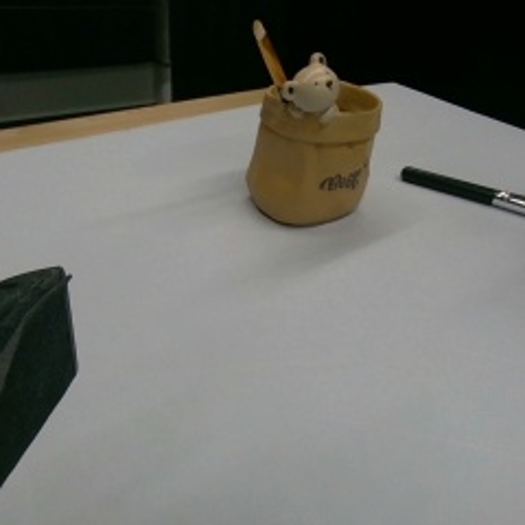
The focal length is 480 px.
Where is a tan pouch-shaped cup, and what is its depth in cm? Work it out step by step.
Position in the image: (311, 156)
Opposite edges: (256, 140), (367, 164)
Size in the image = sqrt((367 - 256)^2 + (164 - 140)^2) = 114 px
True size: about 7.5 cm
Distance from the camera = focal length * true size / size in the image = 480 * 7.5 / 114 = 31.6 cm
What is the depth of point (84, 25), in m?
1.557
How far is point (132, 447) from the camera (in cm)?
18.2
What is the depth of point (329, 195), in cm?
31.1
